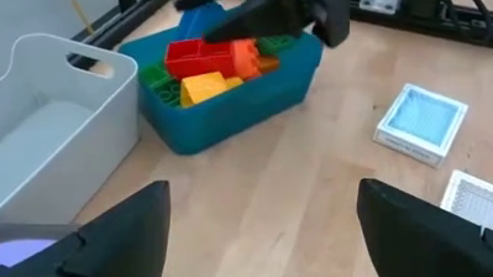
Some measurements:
Question: Compute the distance along the gripper's forward axis from the finger tips to the yellow brick at pixel (x=203, y=87).
Answer: Close to 10.0 inches.

Question: What's the sideways correction so the jaws line up with the yellow brick at pixel (x=203, y=87)?
Answer: 1.2 inches to the left to line up with the yellow brick at pixel (x=203, y=87).

